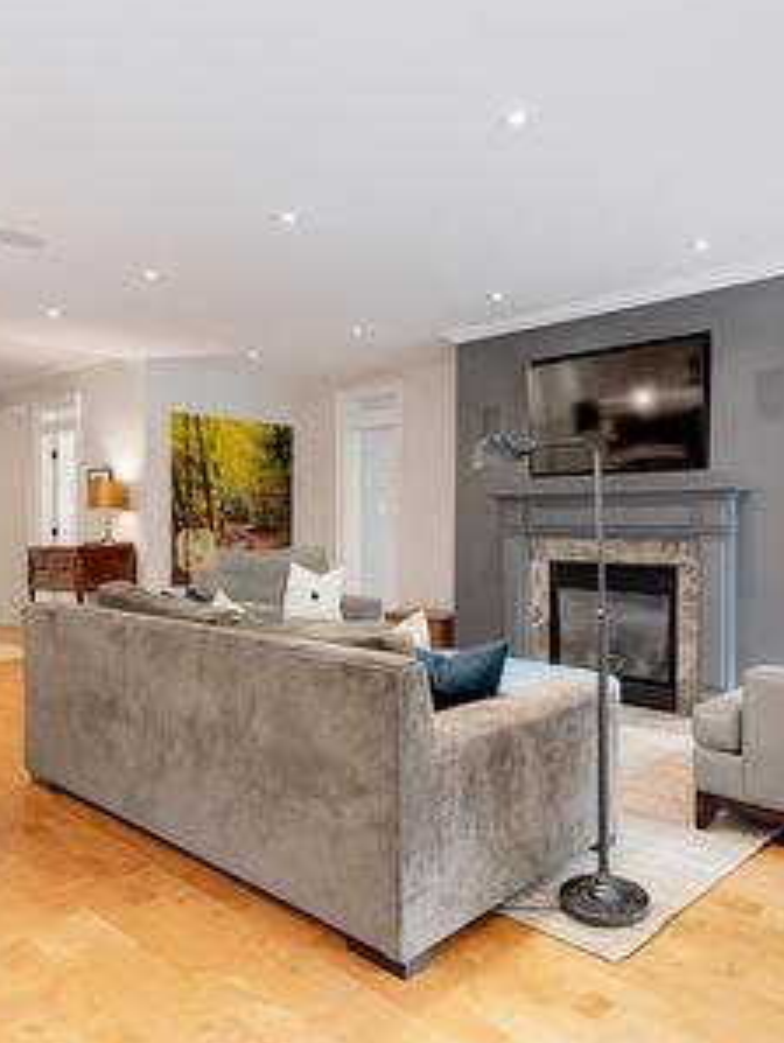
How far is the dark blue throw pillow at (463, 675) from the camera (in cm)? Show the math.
Edge pixels: (418, 659), (508, 648)
Physical size ≈ 26.2 cm
Size in the image = sqrt((508 - 418)^2 + (659 - 648)^2) = 91 px
Focal length ≈ 760 px
Distance from the camera = focal length * physical size / size in the image = 760 * 26.2 / 91 = 218.8 cm
